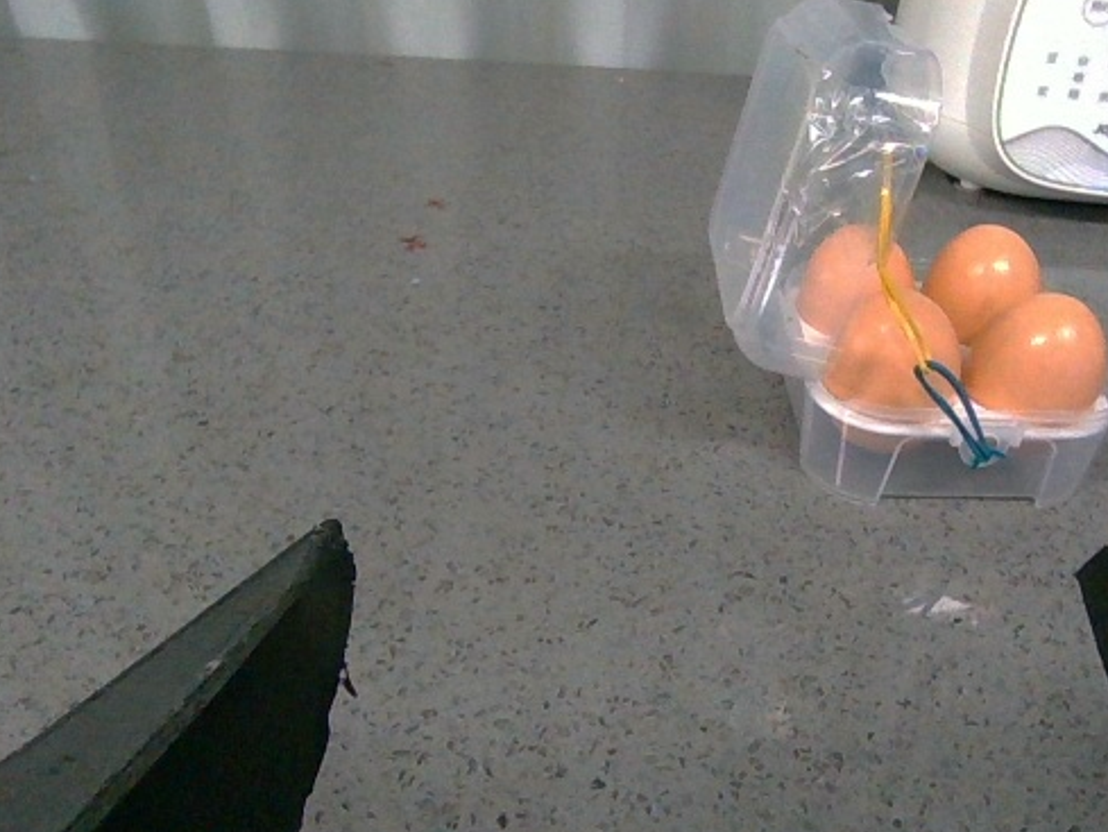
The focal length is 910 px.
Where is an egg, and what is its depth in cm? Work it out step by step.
Position in the image: (1041, 361)
Edge pixels: (1035, 295), (1035, 411)
Size in the image = 411 - 295 = 116 px
True size ≈ 3.6 cm
Depth = focal length * true size / size in the image = 910 * 3.6 / 116 = 28.2 cm
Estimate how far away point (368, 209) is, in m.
0.461
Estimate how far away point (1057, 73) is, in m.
0.440
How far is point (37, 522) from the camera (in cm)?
25.8
